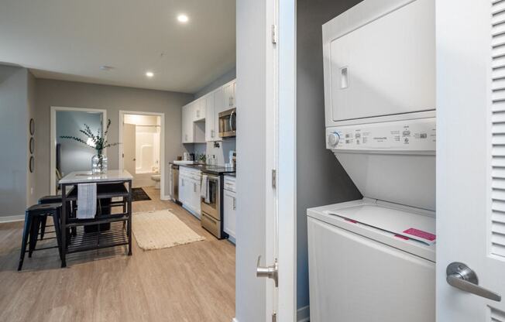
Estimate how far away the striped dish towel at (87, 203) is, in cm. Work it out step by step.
Edge pixels: (87, 183), (86, 218)
Real span ≈ 37.6 cm
Span in pixels = √((87 - 86)² + (218 - 183)²) = 35 px
Focal length ≈ 260 px
Depth = focal length · real span / span in pixels = 260 · 37.6 / 35 = 279.3 cm
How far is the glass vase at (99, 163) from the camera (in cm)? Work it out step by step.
Edge pixels: (101, 154), (101, 173)
Real span ≈ 26.3 cm
Span in pixels = 173 - 154 = 19 px
Depth = focal length · real span / span in pixels = 260 · 26.3 / 19 = 359.9 cm
